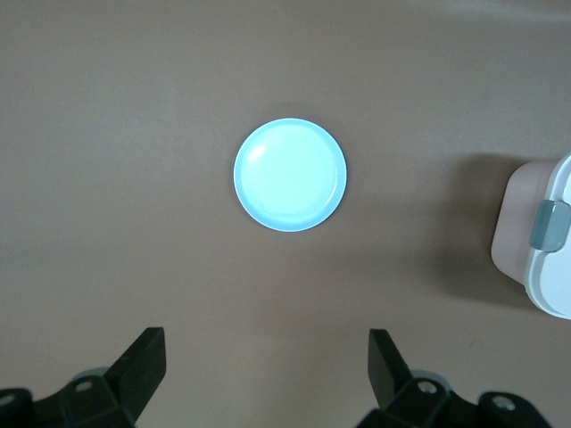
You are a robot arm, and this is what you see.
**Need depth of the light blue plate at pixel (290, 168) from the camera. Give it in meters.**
0.583 m

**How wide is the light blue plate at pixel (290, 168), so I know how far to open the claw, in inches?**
7.3 in

